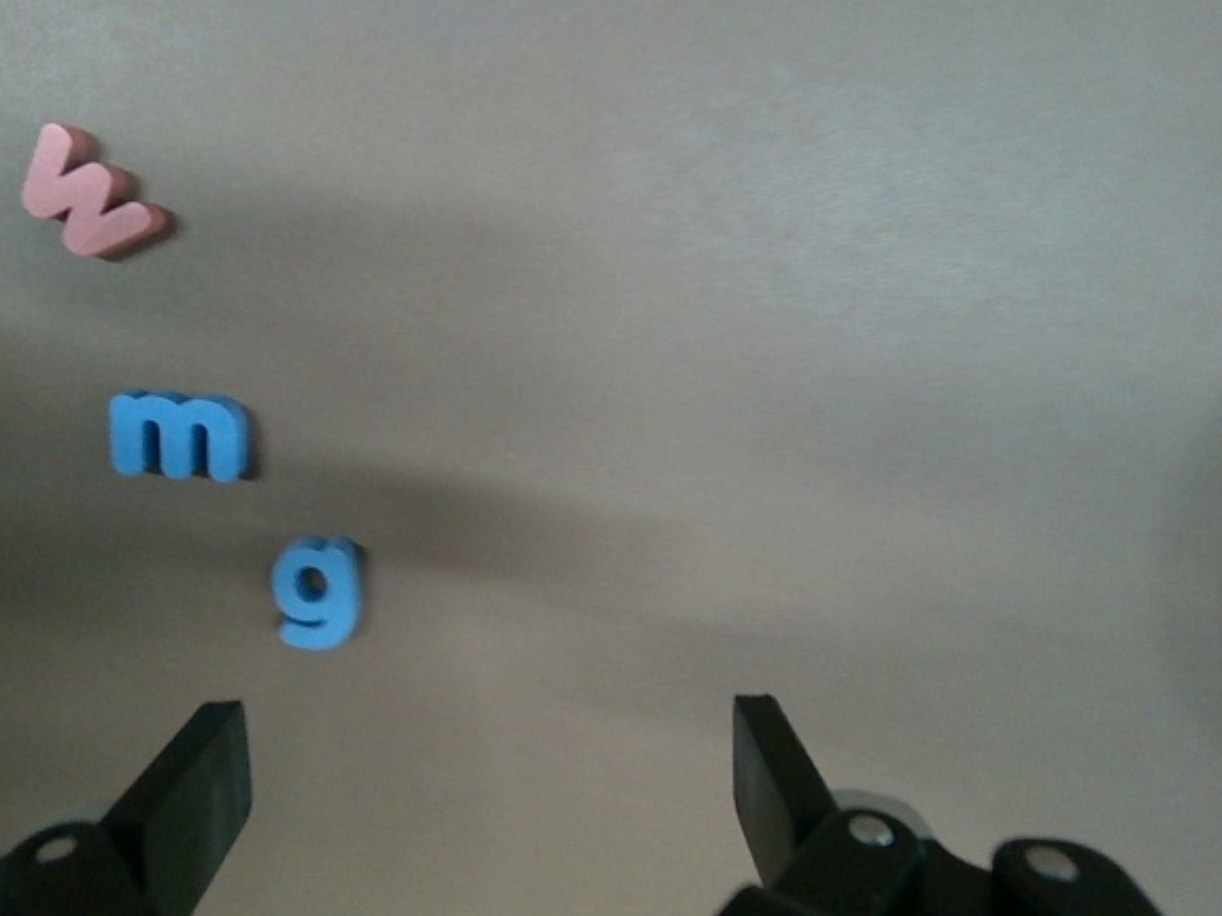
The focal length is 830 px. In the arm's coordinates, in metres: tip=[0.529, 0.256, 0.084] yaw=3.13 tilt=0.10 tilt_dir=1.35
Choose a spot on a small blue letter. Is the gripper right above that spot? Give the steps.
Small blue letter: pixel (321, 617)
Going straight down, the gripper lands at: (513, 544)
Error right in the image ≈ -0.058 m
Error up in the image ≈ -0.020 m
Image right, in the arm's axes = (cos(yaw), sin(yaw)) = (cos(3.13), sin(3.13)) = (-1.000, 0.012)
Image up, in the arm's axes = (-sin(yaw), cos(yaw)) = (-0.012, -1.000)
Move = error right × image right + error up × image up = -0.058 × (-1.000, 0.012) + (-0.020) × (-0.012, -1.000) = (0.058, 0.019) m
Target = tip + move = (0.529, 0.256) + (0.058, 0.019) = (0.587, 0.275) m
Length of the move = √(0.058² + 0.019²) = 0.061 m
Lined up (within 0.02 m)? 0.061 ≥ 0.02, so no
